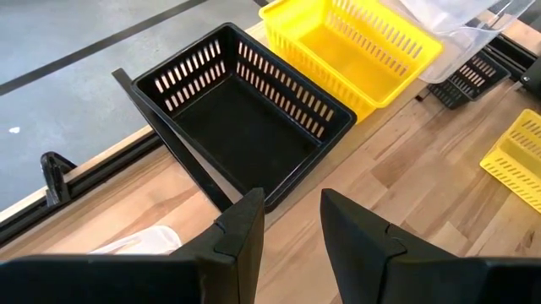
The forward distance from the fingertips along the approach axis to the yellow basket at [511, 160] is 0.277 metres.
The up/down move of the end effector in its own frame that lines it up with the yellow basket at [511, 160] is 0.090 metres down.
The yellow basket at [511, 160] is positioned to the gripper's right.
